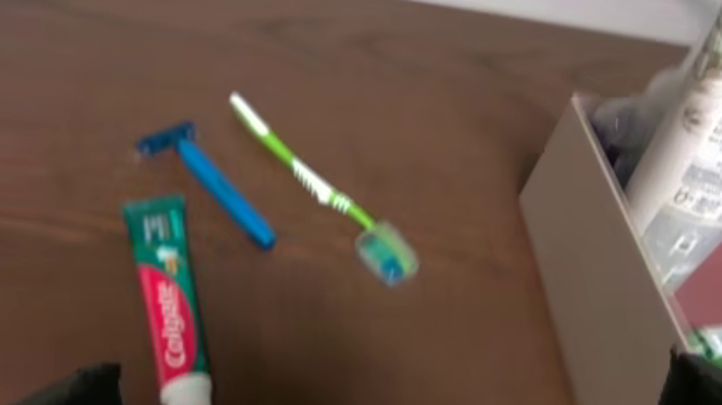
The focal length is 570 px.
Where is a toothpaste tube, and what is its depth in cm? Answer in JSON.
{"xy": [155, 216], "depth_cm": 31.6}
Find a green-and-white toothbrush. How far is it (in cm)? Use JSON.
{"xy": [387, 254], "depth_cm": 32.6}
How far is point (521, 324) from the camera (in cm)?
32.7
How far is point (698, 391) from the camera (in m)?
0.084
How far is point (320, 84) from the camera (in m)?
0.455
